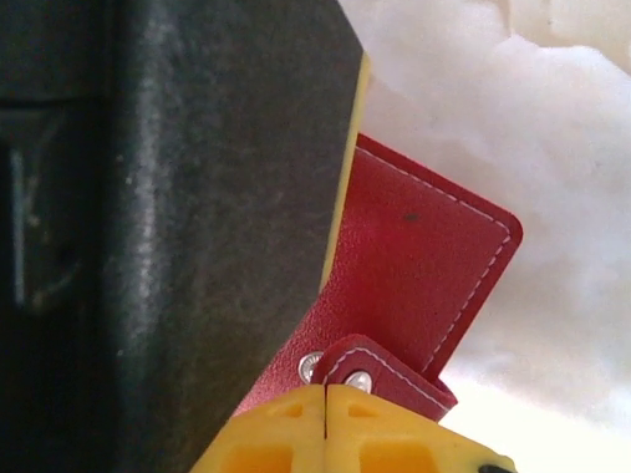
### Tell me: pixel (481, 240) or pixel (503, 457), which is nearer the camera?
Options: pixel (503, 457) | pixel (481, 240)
pixel (503, 457)

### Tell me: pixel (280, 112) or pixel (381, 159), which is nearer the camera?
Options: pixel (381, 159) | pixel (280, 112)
pixel (280, 112)

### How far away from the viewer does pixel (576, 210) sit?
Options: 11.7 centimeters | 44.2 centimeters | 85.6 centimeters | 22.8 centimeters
11.7 centimeters

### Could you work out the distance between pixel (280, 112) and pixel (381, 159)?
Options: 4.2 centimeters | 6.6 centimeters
6.6 centimeters

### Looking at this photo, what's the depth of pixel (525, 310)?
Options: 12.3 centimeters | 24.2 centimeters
12.3 centimeters

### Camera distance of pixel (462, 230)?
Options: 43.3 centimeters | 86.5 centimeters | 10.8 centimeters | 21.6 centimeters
10.8 centimeters

